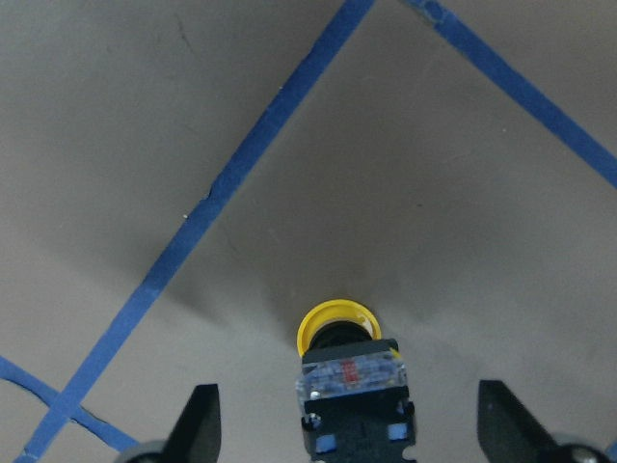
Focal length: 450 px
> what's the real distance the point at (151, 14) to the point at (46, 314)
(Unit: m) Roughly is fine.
0.14
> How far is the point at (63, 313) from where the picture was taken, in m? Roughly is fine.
0.20
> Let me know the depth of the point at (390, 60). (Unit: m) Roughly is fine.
0.19
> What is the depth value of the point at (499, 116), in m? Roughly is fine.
0.20
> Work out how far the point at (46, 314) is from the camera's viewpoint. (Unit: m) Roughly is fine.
0.20
